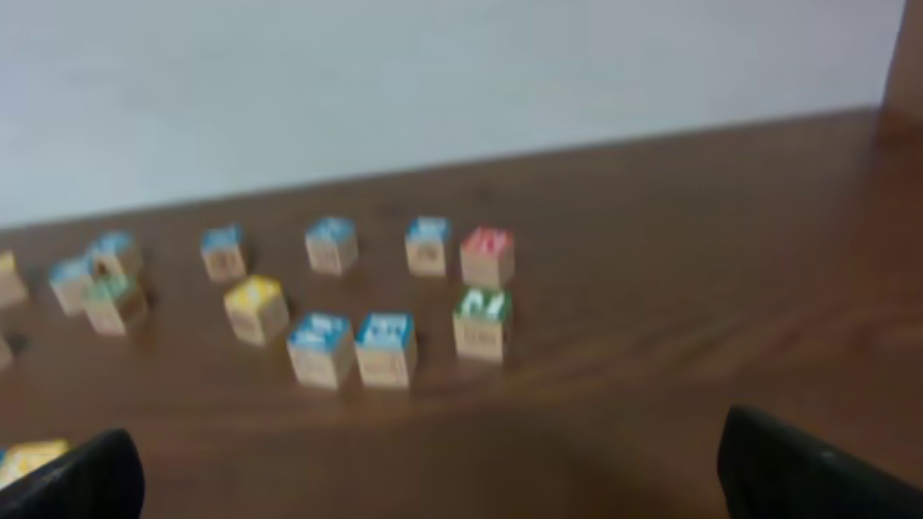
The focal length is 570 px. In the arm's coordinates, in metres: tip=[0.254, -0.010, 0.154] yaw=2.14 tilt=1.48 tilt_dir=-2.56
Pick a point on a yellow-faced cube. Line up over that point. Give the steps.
Yellow-faced cube: pixel (254, 299)
Going straight down, the gripper lands: below the picture
Gap right in the picture: about -0.124 m
Gap up in the picture: about 0.253 m
Picture right, in the arm's axes = (cos(yaw), sin(yaw)) = (cos(2.14), sin(2.14)) = (-0.539, 0.842)
Picture up, in the arm's axes = (-sin(yaw), cos(yaw)) = (-0.842, -0.539)
Move = gap right * picture right + gap up * picture up = -0.124 * (-0.539, 0.842) + 0.253 * (-0.842, -0.539) = (-0.146, -0.241) m
Target = tip + move = (0.254, -0.010) + (-0.146, -0.241) = (0.108, -0.251) m
Distance to move = sqrt((-0.146)^2 + (-0.241)^2) = 0.282 m
Lined up already (within 0.02 m)? 0.282 >= 0.02, so no
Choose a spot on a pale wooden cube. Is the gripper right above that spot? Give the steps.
Pale wooden cube: pixel (487, 245)
Going straight down, the gripper lands: below the picture
Gap right in the picture: about 0.036 m
Gap up in the picture: about 0.295 m
Picture right, in the arm's axes = (cos(yaw), sin(yaw)) = (cos(2.14), sin(2.14)) = (-0.539, 0.842)
Picture up, in the arm's axes = (-sin(yaw), cos(yaw)) = (-0.842, -0.539)
Move = gap right * picture right + gap up * picture up = 0.036 * (-0.539, 0.842) + 0.295 * (-0.842, -0.539) = (-0.268, -0.129) m
Target = tip + move = (0.254, -0.010) + (-0.268, -0.129) = (-0.014, -0.139) m
Distance to move = sqrt((-0.268)^2 + (-0.129)^2) = 0.297 m
Lined up (within 0.02 m)? 0.297 >= 0.02, so no
